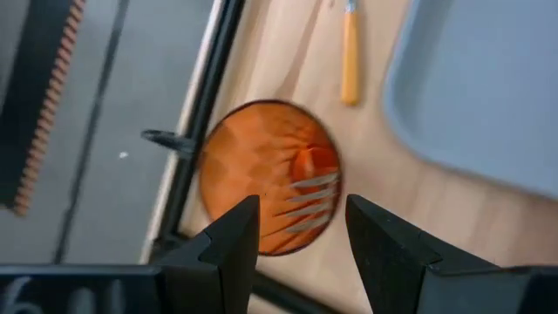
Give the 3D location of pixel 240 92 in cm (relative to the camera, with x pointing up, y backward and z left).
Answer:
(8.1, -34.4, 4.9)

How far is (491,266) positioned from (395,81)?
23.4cm

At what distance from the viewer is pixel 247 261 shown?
0.263 ft

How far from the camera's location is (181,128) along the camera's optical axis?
353 millimetres

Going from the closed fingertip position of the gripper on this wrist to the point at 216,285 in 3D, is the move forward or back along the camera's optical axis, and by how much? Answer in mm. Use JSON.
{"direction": "back", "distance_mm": 56}

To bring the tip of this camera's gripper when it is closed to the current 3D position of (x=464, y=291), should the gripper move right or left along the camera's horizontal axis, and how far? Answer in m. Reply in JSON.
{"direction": "right", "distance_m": 0.022}

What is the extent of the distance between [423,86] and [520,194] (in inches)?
5.07

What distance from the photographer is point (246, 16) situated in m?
0.344

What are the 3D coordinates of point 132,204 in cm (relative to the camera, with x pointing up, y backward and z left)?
(-24.5, -152.1, 80.1)

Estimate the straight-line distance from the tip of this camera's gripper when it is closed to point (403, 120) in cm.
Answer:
19.9

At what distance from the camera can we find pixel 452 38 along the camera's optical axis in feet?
0.882

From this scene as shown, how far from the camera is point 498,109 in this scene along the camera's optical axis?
25.5cm

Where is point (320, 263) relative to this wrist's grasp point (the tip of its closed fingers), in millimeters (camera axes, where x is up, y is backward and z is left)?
(-94, -196, -33)

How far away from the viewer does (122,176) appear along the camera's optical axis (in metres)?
1.552

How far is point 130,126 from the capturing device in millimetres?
1543

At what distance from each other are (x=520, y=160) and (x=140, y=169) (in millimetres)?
1588

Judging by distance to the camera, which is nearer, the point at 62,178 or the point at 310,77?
the point at 310,77

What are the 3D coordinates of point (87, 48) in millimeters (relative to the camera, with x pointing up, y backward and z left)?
(663, -1671, 1155)

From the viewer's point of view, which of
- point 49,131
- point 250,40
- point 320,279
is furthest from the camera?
point 49,131

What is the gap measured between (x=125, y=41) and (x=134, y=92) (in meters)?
0.302

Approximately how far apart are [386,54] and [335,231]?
0.192 meters

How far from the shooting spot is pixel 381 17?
292 millimetres

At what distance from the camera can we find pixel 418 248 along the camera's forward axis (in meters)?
0.066

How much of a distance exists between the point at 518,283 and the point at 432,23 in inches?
11.75

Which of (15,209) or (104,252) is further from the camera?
(15,209)

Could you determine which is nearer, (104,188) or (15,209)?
(104,188)

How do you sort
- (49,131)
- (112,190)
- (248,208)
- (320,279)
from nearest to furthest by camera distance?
(248,208), (320,279), (112,190), (49,131)
